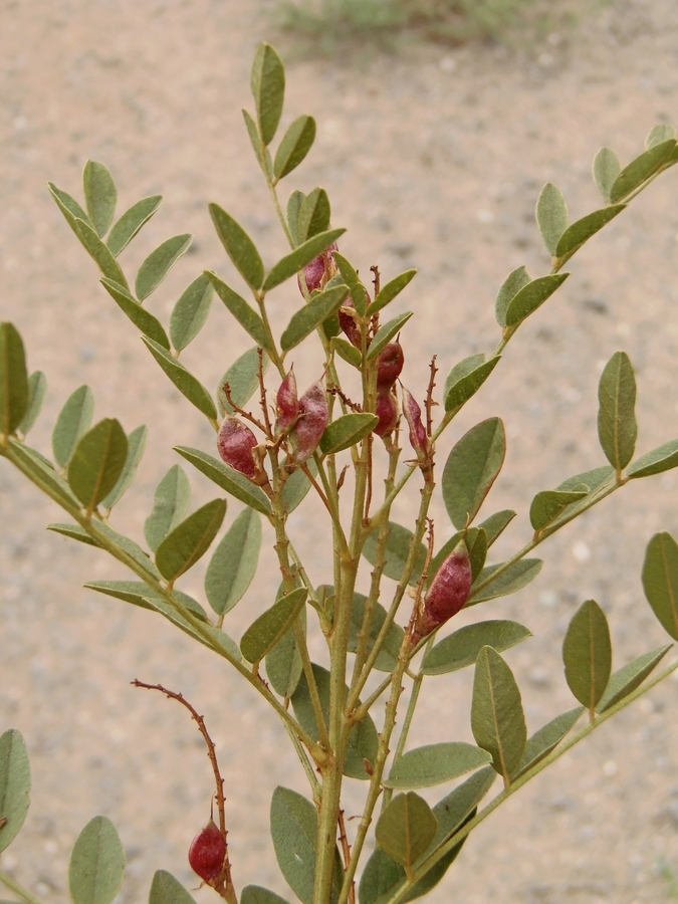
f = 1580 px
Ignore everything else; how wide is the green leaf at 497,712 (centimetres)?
0.9
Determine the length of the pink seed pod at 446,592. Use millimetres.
20
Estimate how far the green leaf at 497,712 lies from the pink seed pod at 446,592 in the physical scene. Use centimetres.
2.5
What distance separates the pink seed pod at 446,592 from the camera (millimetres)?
290
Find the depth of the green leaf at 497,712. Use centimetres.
29.2
